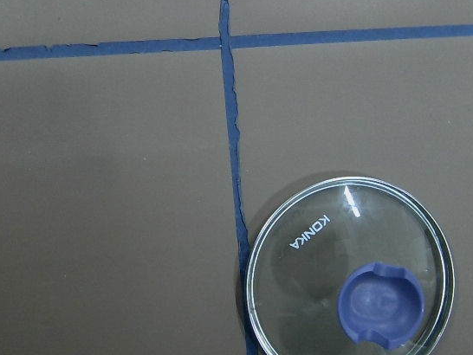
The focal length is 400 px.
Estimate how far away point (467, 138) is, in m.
0.341
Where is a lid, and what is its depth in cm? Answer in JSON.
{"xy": [350, 287], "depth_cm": 27.1}
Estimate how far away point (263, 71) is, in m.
0.322
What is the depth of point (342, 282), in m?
0.319
